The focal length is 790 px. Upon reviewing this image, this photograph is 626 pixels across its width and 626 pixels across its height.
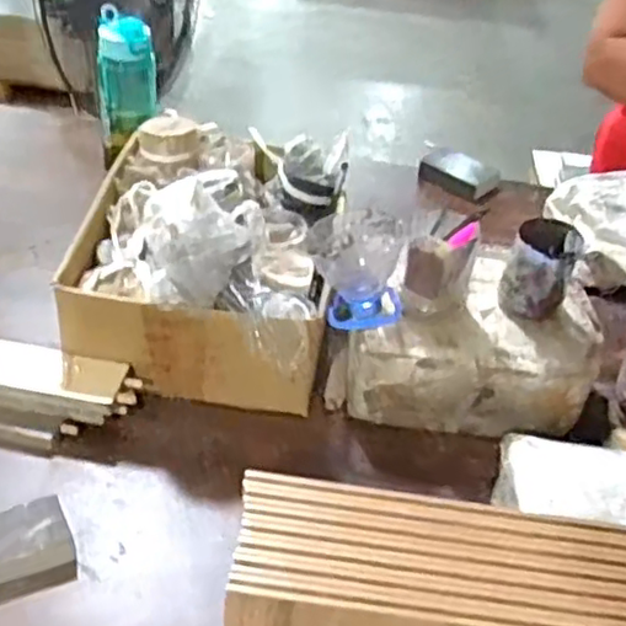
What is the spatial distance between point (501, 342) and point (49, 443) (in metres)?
0.419

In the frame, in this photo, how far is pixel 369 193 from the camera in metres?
1.094

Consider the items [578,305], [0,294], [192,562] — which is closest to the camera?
[192,562]

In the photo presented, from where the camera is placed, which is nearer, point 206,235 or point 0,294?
point 206,235

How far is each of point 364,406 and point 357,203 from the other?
41.6cm

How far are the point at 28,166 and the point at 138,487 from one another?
570mm

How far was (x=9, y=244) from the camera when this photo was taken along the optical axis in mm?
921

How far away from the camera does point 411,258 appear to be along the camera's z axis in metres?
0.722

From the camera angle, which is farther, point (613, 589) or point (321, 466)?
point (321, 466)

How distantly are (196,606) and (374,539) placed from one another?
0.482ft

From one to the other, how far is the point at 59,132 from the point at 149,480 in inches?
26.57

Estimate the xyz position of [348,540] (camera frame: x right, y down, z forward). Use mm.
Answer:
(26, 168, 582)

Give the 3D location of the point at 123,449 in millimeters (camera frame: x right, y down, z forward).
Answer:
(-172, 124, 712)

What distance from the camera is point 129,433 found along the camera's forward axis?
726 mm

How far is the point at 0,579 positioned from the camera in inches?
22.90

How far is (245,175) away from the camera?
858 millimetres

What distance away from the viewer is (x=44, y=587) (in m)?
0.595

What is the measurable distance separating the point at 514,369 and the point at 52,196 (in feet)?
2.062

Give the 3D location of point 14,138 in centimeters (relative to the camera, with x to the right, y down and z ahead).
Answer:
(-42.6, -24.8, 112.8)

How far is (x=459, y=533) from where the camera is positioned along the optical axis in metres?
0.587

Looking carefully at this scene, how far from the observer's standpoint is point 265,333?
26.75 inches

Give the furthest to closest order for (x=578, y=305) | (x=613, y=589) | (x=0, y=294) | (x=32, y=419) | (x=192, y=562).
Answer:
(x=0, y=294)
(x=578, y=305)
(x=32, y=419)
(x=192, y=562)
(x=613, y=589)

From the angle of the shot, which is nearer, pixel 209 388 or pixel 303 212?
pixel 209 388
